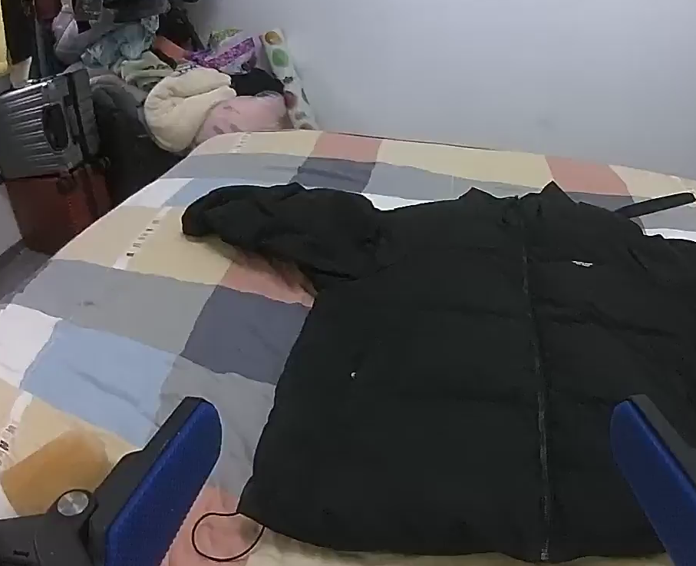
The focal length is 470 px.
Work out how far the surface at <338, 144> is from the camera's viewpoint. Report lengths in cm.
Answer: 128.2 cm
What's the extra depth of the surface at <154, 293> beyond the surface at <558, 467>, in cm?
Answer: 38.4 cm
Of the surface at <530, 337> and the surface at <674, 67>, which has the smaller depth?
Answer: the surface at <530, 337>
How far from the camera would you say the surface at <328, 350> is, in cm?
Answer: 56.6 cm
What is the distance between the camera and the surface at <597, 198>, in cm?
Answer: 95.8 cm
